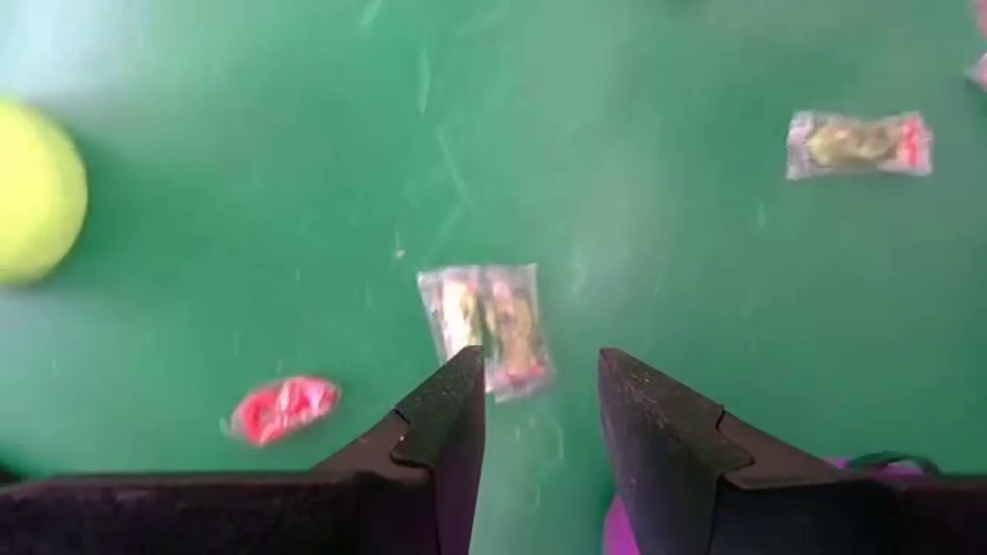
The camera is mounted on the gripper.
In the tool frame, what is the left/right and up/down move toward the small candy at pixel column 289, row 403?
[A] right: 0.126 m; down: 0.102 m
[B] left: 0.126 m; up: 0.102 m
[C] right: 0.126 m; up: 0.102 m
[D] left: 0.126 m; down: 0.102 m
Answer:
D
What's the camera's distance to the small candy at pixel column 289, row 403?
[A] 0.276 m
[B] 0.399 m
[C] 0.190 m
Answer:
A
